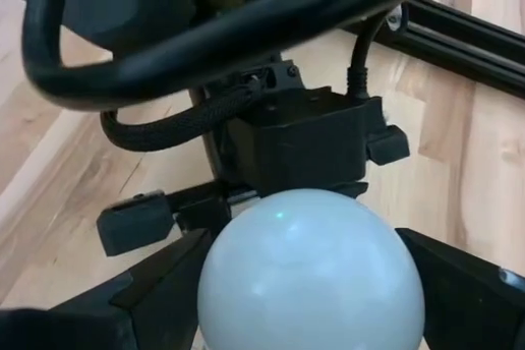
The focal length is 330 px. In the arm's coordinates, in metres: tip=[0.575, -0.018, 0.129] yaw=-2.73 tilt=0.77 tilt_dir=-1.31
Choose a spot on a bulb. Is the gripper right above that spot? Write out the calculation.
Bulb: pixel (312, 301)
Where the gripper would land: (302, 239)
Gap right in the picture ≈ -0.003 m
Gap up in the picture ≈ -0.021 m
Picture right, in the arm's axes = (cos(yaw), sin(yaw)) = (cos(-2.73), sin(-2.73)) = (-0.916, -0.400)
Picture up, in the arm's axes = (-sin(yaw), cos(yaw)) = (0.400, -0.916)
Move = gap right × picture right + gap up × picture up = -0.003 × (-0.916, -0.400) + (-0.021) × (0.400, -0.916) = (-0.006, 0.020) m
Target = tip + move = (0.575, -0.018) + (-0.006, 0.020) = (0.569, 0.002) m
Distance to move = √((-0.006)² + 0.020²) = 0.021 m
Lined up (within 0.02 m)? 0.021 ≥ 0.02, so no
